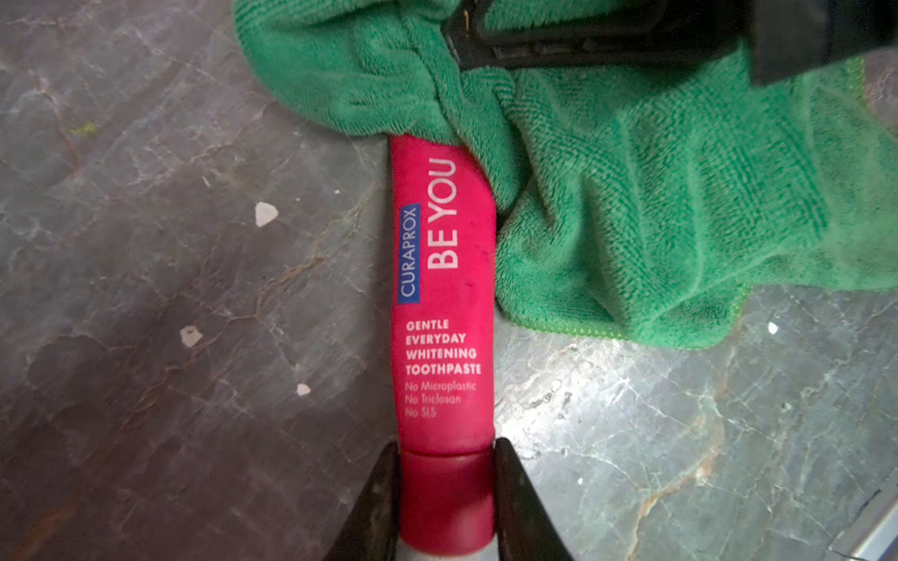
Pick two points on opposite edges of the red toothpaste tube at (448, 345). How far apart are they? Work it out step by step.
Actual size ≈ 3.1 cm
Endpoints: (391, 345), (492, 345)
Apparent size = 492 − 391 = 101 px
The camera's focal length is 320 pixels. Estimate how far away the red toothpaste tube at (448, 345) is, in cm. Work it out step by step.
Depth = focal length × actual size / apparent size = 320 × 3.1 / 101 = 9.8 cm
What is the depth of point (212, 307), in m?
0.115
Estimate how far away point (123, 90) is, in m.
0.120
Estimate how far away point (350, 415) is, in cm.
11.6
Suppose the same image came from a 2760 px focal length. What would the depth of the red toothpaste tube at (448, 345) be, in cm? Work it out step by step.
Depth = focal length × actual size / apparent size = 2760 × 3.1 / 101 = 84.7 cm
